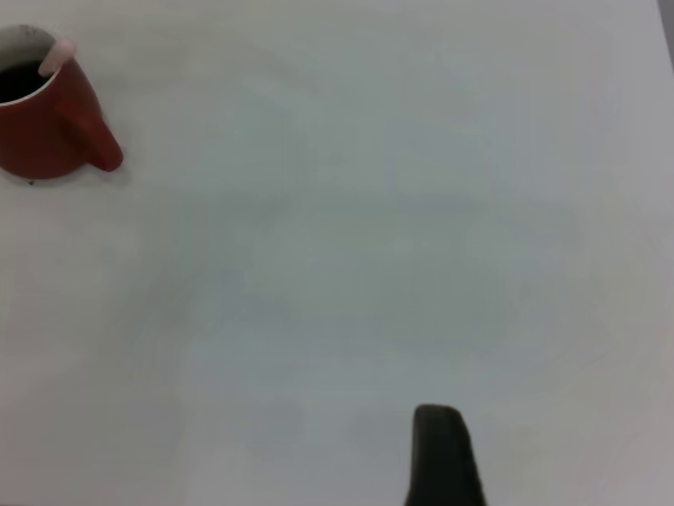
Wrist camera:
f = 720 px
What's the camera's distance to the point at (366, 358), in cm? 50.4 cm
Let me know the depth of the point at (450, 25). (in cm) 66.1 cm
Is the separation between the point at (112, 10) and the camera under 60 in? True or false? true
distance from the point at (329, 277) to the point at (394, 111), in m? 0.167 m
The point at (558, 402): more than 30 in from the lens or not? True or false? false
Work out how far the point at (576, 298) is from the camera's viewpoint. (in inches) 20.9 in
